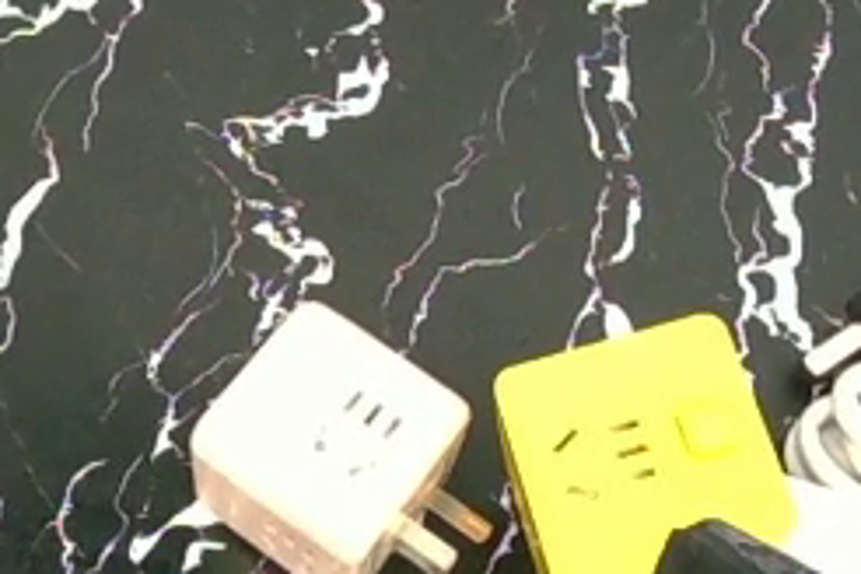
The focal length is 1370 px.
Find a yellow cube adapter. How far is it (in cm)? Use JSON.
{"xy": [631, 432], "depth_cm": 32.5}
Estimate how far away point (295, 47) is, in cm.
48.6
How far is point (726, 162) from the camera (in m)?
0.470
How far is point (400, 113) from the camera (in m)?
0.475
